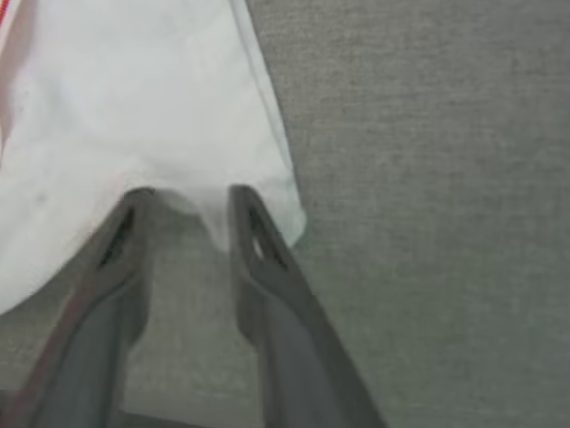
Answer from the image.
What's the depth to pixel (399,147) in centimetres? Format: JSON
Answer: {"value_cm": 13.4}
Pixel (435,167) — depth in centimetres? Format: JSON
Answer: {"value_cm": 13.3}
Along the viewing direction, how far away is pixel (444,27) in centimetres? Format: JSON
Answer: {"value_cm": 13.3}
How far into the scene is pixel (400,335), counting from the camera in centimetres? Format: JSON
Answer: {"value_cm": 13.5}
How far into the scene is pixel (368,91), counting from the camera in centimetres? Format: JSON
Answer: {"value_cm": 13.5}
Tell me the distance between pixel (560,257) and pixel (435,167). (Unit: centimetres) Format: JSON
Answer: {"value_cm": 3.5}
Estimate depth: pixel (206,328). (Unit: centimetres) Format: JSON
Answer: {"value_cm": 14.4}
